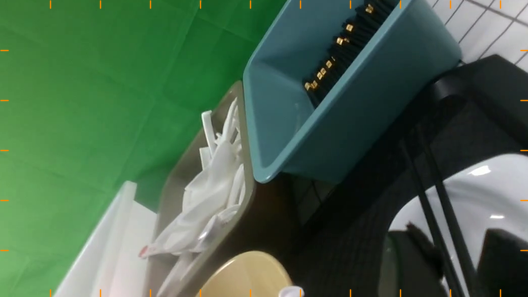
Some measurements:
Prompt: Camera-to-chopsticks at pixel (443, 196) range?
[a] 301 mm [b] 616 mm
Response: [a] 301 mm

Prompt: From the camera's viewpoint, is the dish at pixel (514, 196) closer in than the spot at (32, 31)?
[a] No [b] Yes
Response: [b] Yes

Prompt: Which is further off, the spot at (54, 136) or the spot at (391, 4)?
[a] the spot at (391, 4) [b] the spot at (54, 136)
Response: [b] the spot at (54, 136)

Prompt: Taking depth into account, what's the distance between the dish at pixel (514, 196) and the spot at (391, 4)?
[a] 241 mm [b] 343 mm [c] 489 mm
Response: [b] 343 mm

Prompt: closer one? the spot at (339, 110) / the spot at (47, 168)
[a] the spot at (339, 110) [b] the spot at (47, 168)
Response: [a] the spot at (339, 110)

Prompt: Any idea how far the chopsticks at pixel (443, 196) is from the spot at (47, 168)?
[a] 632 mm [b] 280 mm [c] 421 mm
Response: [a] 632 mm

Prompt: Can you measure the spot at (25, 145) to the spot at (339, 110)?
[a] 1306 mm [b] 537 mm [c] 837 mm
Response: [b] 537 mm

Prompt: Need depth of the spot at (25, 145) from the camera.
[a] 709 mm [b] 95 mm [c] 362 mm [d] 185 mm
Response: [a] 709 mm

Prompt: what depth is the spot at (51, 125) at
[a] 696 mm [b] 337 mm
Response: [a] 696 mm

